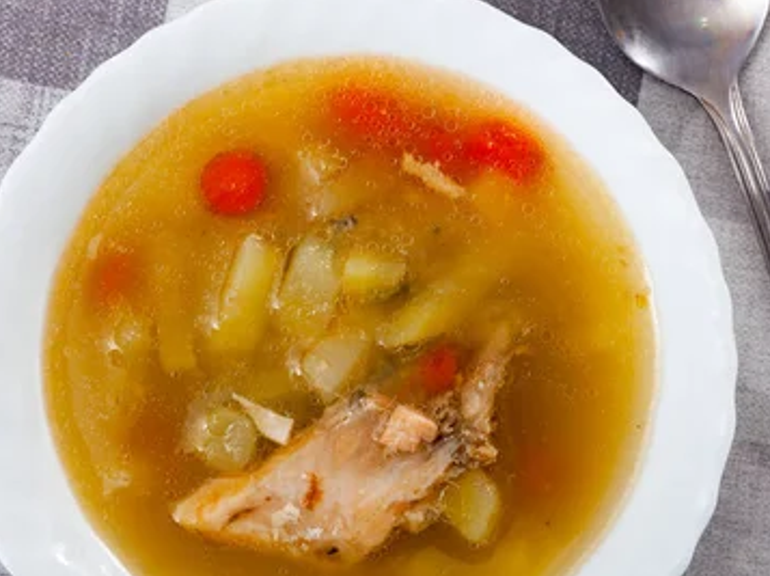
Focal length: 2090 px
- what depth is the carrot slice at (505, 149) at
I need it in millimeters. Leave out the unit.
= 614
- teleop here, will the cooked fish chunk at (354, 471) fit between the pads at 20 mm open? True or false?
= False
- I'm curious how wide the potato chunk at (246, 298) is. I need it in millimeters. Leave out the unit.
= 14
